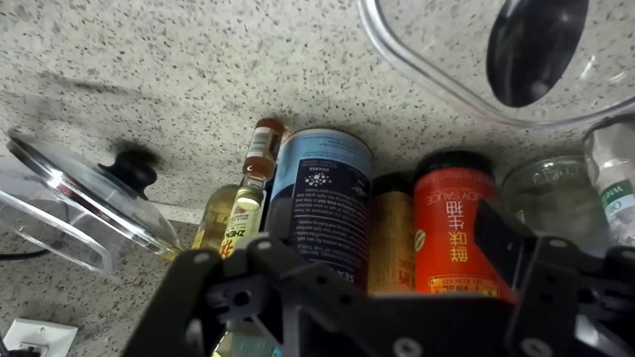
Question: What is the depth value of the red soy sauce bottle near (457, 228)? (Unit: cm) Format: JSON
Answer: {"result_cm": 26.5}

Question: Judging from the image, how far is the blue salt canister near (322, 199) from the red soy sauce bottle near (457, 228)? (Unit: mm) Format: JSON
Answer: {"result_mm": 101}

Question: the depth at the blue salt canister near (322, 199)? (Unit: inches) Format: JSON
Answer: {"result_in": 10.5}

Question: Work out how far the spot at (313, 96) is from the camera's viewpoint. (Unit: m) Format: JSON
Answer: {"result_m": 0.277}

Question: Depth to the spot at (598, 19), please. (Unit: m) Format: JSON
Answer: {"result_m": 0.202}

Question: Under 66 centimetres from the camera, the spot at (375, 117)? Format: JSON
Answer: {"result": true}

